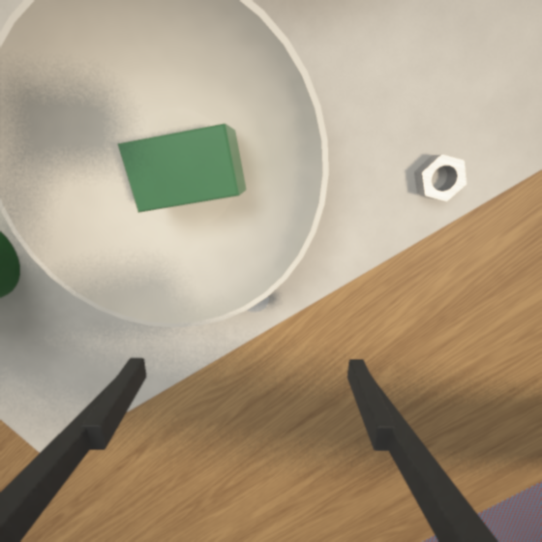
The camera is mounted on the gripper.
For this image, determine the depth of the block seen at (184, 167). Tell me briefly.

0.172 metres or so.

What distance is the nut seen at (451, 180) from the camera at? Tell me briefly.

Depth: 0.207 metres.

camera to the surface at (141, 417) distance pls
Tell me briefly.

0.292 metres.

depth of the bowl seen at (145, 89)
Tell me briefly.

The bowl seen at (145, 89) sits about 0.196 metres away.

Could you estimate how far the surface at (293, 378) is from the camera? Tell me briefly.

Maybe 0.272 metres.

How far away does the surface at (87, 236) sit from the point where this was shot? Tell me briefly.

Roughly 0.210 metres.

